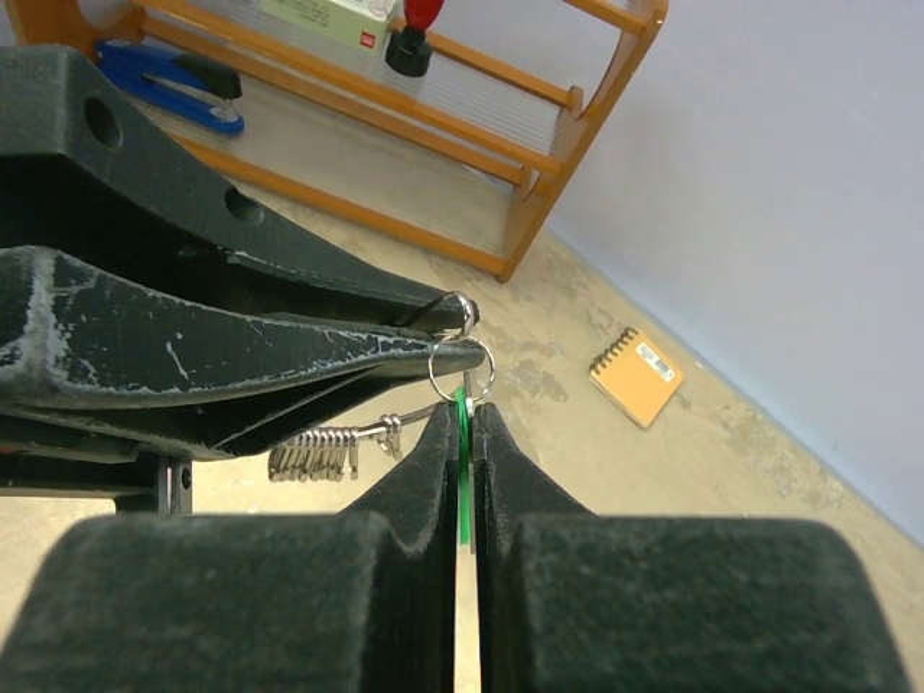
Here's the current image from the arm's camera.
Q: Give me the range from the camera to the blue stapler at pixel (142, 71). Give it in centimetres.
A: roughly 58 centimetres
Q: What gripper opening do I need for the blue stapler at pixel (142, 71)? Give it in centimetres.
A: roughly 6 centimetres
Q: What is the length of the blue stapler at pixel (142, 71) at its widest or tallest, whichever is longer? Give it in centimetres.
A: roughly 14 centimetres
